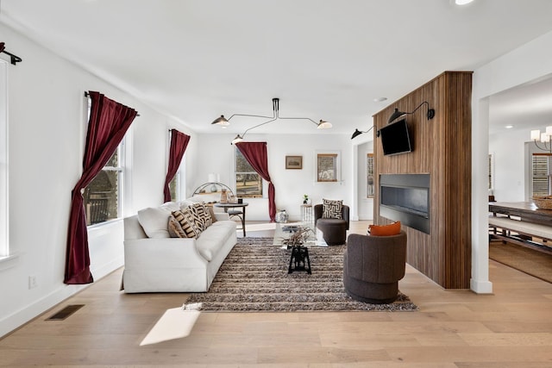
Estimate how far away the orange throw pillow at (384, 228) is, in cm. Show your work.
Edges: (368, 232), (401, 227)
Physical size ≈ 33.9 cm
Size in the image = √((401 − 368)² + (232 − 227)²) = 33 px
Focal length ≈ 270 px
Depth = focal length × physical size / size in the image = 270 × 33.9 / 33 = 277.4 cm
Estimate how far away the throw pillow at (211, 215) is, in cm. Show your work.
Edges: (209, 204), (214, 222)
Physical size ≈ 33.7 cm
Size in the image = √((214 − 209)² + (222 − 204)²) = 19 px
Depth = focal length × physical size / size in the image = 270 × 33.7 / 19 = 478.9 cm
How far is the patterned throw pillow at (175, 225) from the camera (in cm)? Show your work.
Edges: (171, 214), (185, 238)
Physical size ≈ 33.2 cm
Size in the image = √((185 − 171)² + (238 − 214)²) = 28 px
Depth = focal length × physical size / size in the image = 270 × 33.2 / 28 = 320.1 cm
